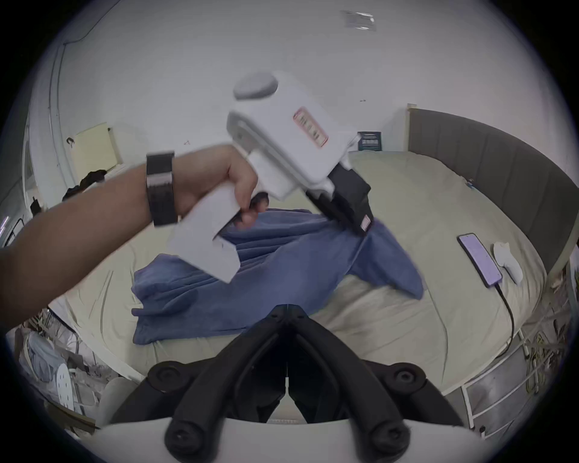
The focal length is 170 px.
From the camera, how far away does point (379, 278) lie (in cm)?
25.8

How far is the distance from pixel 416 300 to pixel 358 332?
123 millimetres

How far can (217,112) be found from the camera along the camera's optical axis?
2.922ft

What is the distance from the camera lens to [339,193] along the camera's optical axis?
18.1 cm

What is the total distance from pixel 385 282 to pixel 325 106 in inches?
42.03

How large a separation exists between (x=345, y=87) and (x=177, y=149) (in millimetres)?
1261

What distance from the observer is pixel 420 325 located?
0.647 ft

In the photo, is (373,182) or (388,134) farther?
(388,134)

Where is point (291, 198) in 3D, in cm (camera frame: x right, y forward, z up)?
(0.5, 55.6, 11.0)

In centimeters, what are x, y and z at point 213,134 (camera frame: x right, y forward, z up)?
(-52.6, 98.2, 66.9)

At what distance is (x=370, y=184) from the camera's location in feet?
1.83

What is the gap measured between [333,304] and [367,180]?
500 millimetres

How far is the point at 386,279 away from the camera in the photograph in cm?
25.4

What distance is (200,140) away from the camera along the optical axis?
1.00 metres

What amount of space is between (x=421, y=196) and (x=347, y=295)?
1.427ft

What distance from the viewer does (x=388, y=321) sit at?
0.22m

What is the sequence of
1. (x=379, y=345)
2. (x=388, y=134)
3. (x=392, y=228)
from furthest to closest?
(x=388, y=134) → (x=392, y=228) → (x=379, y=345)

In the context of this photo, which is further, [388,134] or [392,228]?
[388,134]

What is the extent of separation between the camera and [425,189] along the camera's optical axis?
1.539 feet

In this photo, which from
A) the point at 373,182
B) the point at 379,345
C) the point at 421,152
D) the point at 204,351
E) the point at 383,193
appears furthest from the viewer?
the point at 421,152

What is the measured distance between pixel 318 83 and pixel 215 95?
661mm

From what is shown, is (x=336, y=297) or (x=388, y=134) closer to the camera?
(x=336, y=297)

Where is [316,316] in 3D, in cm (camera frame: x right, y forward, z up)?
(4.3, 25.2, -13.6)
